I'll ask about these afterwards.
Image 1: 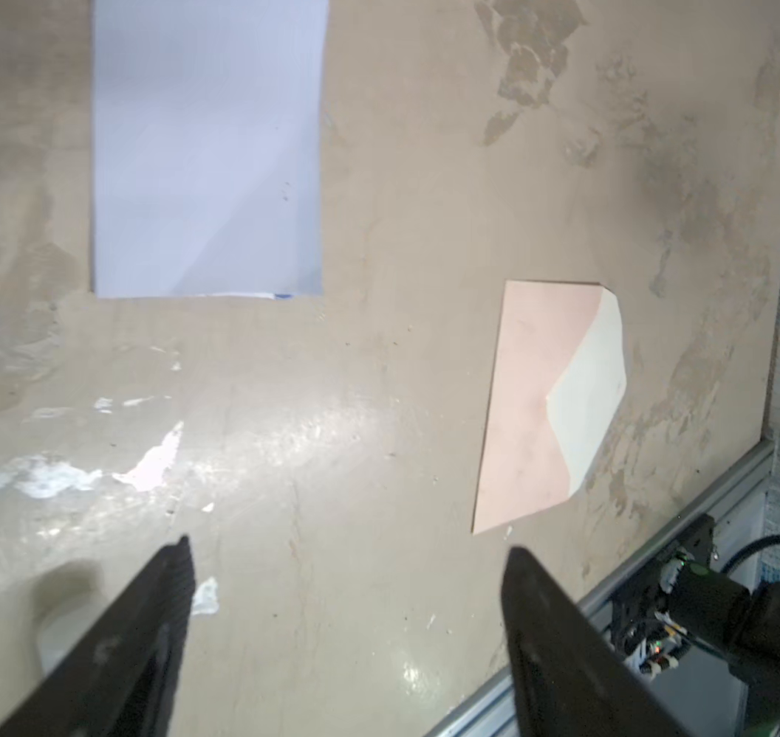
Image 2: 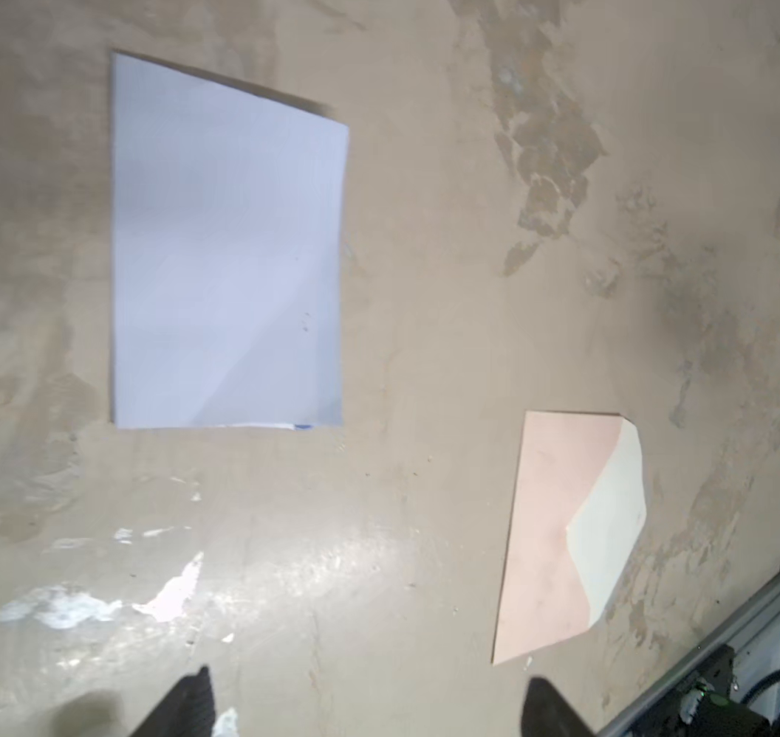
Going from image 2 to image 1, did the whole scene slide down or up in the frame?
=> up
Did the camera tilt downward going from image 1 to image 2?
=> no
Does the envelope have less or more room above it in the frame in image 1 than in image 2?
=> less
